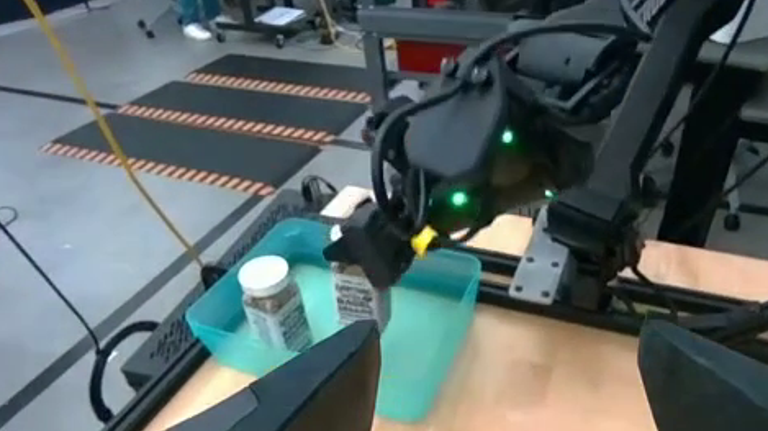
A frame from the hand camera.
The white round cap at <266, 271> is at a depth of 49.7 cm.
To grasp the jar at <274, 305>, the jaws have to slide left.
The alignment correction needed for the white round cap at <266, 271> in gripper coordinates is 19.1 cm left and 12.5 cm down.
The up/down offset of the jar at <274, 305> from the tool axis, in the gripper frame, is 15.5 cm down.
